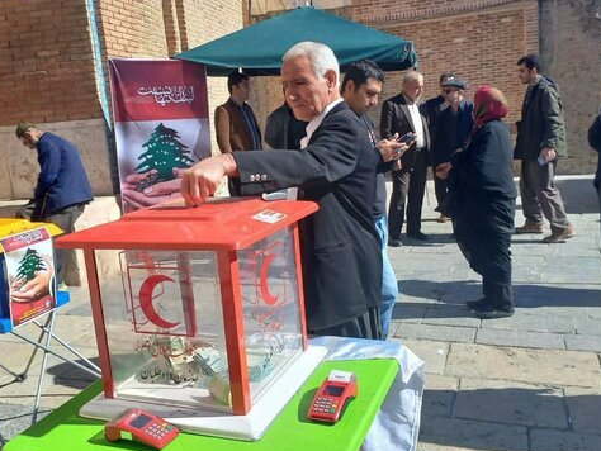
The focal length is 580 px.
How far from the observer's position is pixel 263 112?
13262 millimetres

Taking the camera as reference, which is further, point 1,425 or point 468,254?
point 468,254

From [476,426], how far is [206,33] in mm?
8823

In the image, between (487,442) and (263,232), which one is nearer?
(263,232)

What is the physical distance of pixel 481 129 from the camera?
426 cm

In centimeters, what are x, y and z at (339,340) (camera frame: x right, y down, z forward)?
(14, 40, 204)

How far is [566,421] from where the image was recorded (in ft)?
9.69

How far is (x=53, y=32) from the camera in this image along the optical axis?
691cm

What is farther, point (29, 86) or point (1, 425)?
point (29, 86)

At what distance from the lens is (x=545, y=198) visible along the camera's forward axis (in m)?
6.59

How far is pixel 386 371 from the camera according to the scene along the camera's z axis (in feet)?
5.88

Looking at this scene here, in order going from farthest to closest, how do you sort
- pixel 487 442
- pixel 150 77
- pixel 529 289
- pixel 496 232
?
pixel 150 77 > pixel 529 289 > pixel 496 232 > pixel 487 442

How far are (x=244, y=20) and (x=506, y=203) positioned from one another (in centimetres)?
967

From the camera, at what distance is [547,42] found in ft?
38.7

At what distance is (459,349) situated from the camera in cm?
394

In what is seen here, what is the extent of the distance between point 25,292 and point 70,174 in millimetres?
2985

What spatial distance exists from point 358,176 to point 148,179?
192 inches

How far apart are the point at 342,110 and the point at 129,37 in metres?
6.32

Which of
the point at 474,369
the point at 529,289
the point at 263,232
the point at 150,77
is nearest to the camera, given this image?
the point at 263,232

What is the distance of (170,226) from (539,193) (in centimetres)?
595

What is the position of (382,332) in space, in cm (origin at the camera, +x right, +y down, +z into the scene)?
(40, 52, 283)

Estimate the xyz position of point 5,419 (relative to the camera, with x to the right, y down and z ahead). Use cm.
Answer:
(-166, 110, 330)

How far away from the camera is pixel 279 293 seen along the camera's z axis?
1.77 m
